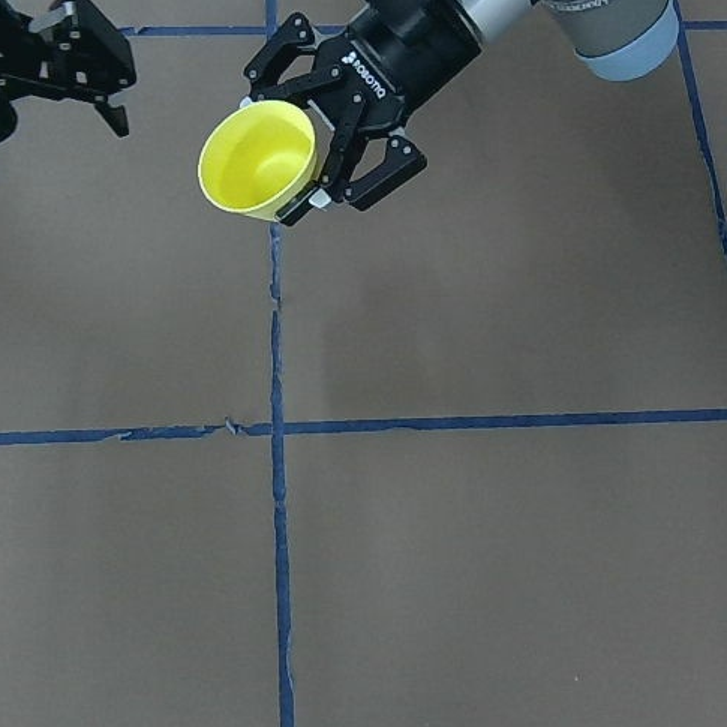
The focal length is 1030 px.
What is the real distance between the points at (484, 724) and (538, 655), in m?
0.07
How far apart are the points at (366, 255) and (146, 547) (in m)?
0.31
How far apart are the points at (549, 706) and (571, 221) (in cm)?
40.8
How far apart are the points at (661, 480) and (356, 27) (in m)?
0.43
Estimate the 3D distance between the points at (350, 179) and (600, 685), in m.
0.41
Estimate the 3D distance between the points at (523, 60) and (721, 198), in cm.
22.8
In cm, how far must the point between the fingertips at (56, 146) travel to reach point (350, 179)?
19.1
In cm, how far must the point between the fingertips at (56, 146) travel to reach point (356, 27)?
20.8
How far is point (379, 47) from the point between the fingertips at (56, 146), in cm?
21.5
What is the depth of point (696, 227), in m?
0.93
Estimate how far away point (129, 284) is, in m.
0.88
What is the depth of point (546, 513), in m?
0.81
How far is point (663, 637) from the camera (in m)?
0.78
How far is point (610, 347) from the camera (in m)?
0.88
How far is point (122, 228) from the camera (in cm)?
90.2
